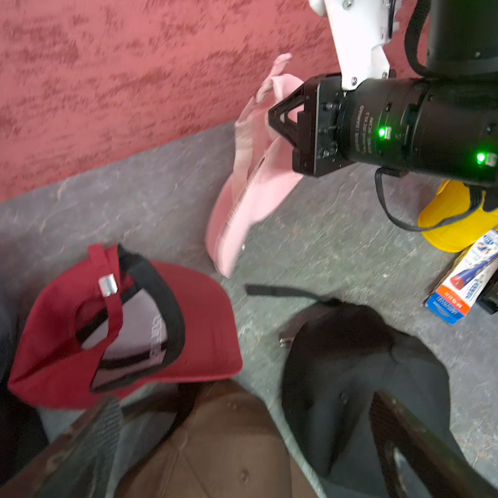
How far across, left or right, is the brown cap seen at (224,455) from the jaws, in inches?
My estimate is 0.7 in left.

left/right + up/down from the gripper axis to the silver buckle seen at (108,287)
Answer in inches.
The gripper should go 6.7 in left and 4.4 in down.

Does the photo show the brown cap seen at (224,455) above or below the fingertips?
In the photo, the brown cap seen at (224,455) is below the fingertips.

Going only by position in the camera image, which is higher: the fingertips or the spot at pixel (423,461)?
The fingertips are higher in the camera image.

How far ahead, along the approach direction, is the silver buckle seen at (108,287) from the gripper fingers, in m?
0.229 m.

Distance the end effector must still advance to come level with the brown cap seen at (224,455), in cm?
Close to 7.3 cm.

